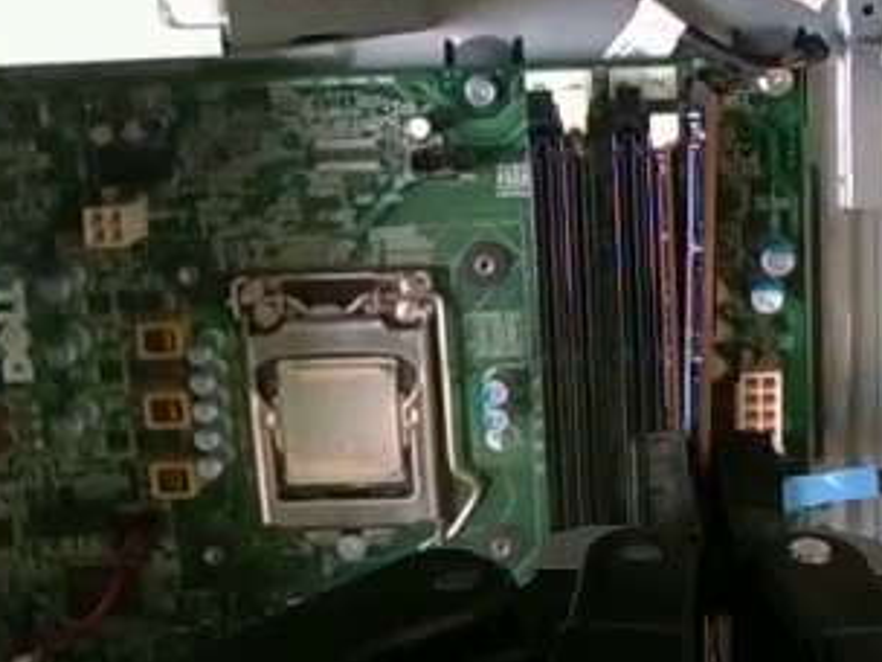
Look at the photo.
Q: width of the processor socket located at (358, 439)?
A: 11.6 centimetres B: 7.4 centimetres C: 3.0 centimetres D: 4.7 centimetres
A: D: 4.7 centimetres
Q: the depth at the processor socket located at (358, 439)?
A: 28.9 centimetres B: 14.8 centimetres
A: A: 28.9 centimetres
